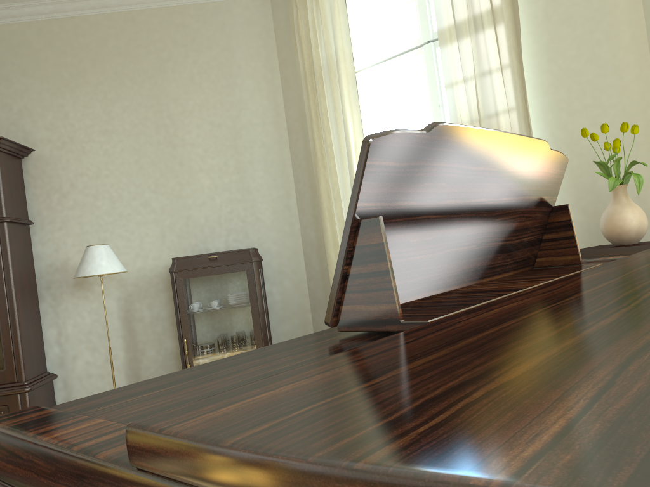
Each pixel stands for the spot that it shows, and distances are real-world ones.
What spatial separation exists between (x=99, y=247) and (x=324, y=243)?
170cm

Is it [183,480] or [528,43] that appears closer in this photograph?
[183,480]

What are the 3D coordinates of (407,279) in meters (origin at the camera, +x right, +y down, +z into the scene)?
(0.13, 0.06, 0.88)

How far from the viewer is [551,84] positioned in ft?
10.7

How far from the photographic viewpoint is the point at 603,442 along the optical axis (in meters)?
0.21

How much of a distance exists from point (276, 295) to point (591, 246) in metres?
2.47

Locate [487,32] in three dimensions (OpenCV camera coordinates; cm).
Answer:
(95, -124, 329)

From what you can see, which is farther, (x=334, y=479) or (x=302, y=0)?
(x=302, y=0)

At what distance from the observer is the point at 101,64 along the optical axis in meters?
4.67

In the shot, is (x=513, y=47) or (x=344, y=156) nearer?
(x=513, y=47)

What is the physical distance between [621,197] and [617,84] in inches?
28.0

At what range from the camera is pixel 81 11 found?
4.65 meters

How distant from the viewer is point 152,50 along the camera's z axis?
470 cm

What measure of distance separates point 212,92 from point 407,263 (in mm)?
4196

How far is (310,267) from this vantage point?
4.67 m

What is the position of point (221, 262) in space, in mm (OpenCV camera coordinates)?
(-758, 142, 4136)

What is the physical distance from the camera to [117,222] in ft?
15.3

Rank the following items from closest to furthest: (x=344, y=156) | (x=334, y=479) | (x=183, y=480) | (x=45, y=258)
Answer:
(x=334, y=479)
(x=183, y=480)
(x=344, y=156)
(x=45, y=258)

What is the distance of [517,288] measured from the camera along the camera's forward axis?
0.91m

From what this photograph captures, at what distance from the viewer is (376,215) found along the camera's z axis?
766mm

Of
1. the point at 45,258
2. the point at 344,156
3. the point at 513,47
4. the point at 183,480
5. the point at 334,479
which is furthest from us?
the point at 45,258

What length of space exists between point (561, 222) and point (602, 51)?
2.31 m

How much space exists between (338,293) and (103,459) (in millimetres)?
439
